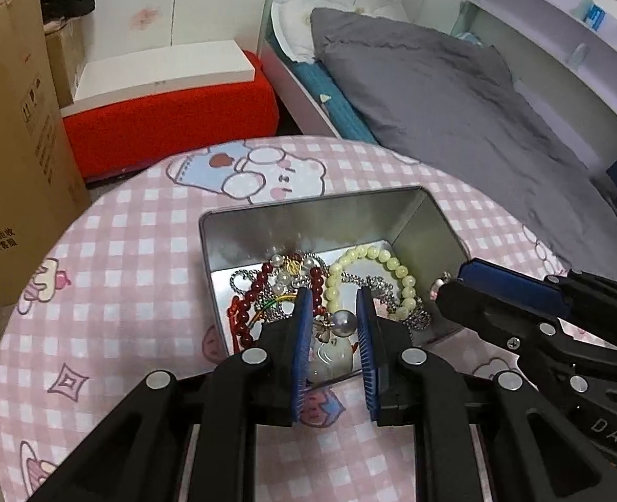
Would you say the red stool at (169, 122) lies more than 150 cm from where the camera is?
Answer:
No.
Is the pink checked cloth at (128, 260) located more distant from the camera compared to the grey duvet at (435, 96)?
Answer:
No.
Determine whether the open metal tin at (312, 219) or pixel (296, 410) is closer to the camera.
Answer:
Pixel (296, 410), by the look of it.
